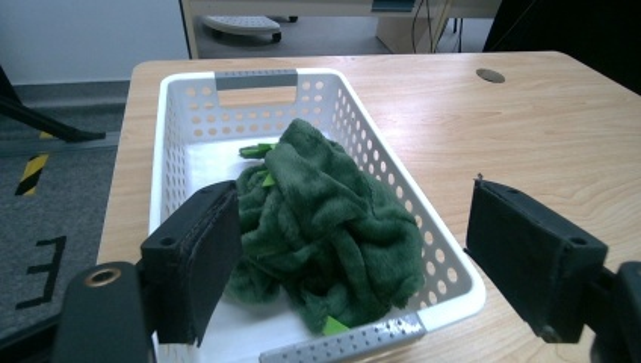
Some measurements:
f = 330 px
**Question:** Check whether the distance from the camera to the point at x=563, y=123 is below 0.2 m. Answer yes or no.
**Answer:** No

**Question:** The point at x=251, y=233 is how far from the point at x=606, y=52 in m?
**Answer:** The distance is about 1.419 m.

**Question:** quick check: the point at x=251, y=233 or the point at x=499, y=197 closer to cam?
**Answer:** The point at x=499, y=197 is in front.

